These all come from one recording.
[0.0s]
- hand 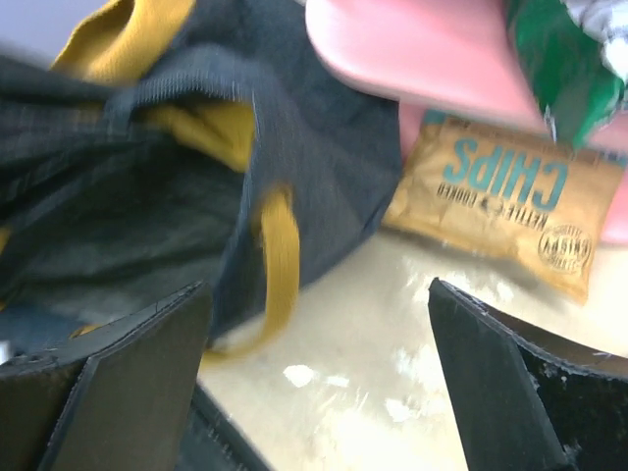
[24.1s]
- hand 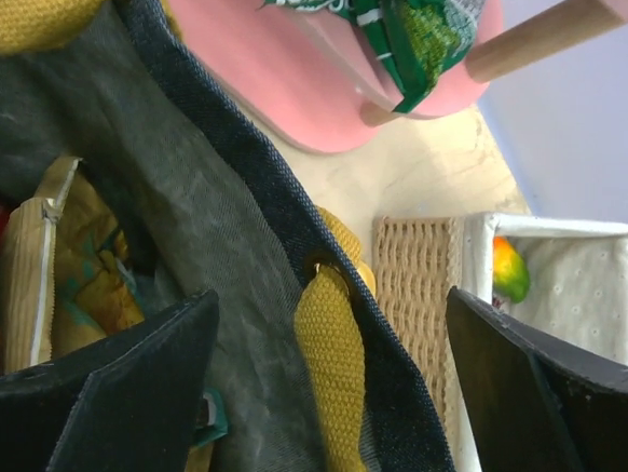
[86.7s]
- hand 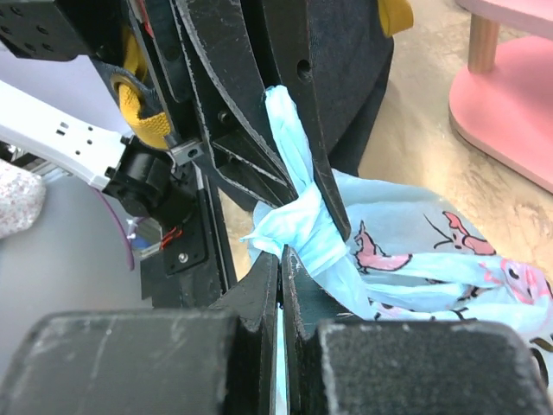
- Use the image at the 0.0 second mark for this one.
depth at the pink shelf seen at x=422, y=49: 29.2 cm
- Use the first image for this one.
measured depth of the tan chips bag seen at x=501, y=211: 37.3 cm
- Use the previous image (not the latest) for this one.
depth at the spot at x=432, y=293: 43.5 cm
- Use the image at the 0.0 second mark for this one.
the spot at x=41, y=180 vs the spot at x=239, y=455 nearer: the spot at x=41, y=180
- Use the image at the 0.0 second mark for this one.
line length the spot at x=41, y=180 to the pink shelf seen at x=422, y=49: 26.4 cm
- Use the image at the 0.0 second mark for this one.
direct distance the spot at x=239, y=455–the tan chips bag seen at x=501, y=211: 38.1 cm
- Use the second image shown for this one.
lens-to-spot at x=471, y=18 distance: 23.9 cm
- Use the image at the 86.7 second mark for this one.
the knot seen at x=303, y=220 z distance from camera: 14.6 cm
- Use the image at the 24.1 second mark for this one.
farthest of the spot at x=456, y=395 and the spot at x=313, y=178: the spot at x=313, y=178
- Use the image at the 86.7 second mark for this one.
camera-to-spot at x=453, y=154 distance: 42.1 cm
